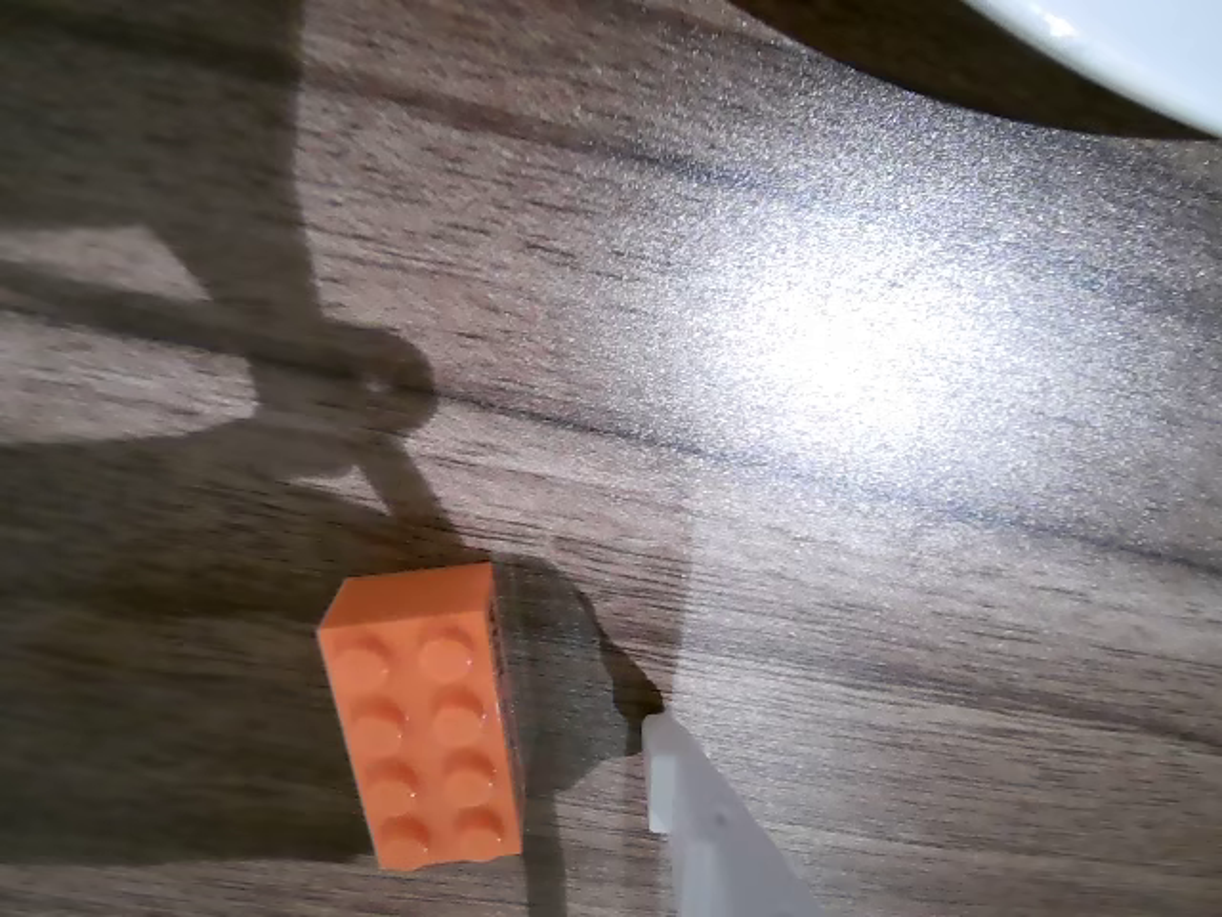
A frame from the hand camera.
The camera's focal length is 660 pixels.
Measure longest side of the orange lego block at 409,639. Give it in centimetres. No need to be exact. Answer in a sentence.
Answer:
The span of the orange lego block at 409,639 along its longest direction is 3 centimetres.
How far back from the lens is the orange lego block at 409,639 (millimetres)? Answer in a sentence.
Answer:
The orange lego block at 409,639 appears at a camera distance of 64 millimetres.
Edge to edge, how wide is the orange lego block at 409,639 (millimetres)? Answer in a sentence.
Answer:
The physical width of the orange lego block at 409,639 comes out to 16 millimetres.
